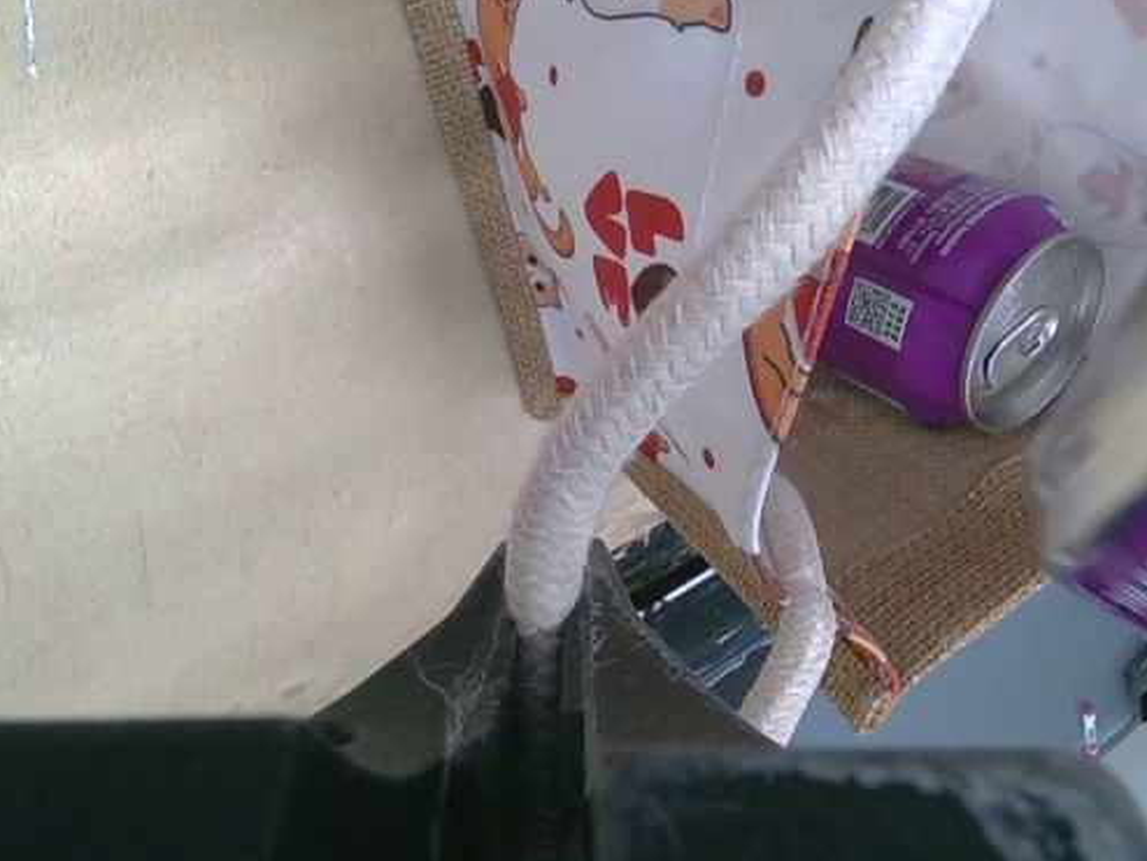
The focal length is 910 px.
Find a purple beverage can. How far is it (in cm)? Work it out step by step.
Pixel: (969, 303)
Opposite edges: (928, 422), (1006, 188)
Span in the image = √((1006 - 928)² + (422 - 188)²) = 247 px
Actual span ≈ 6.1 cm
Distance from the camera = focal length × actual span / span in the image = 910 × 6.1 / 247 = 22.5 cm
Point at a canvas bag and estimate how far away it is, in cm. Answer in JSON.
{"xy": [657, 94], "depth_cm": 14.5}
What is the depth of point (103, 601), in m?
0.247
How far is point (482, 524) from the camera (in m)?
0.312
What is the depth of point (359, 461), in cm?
27.3
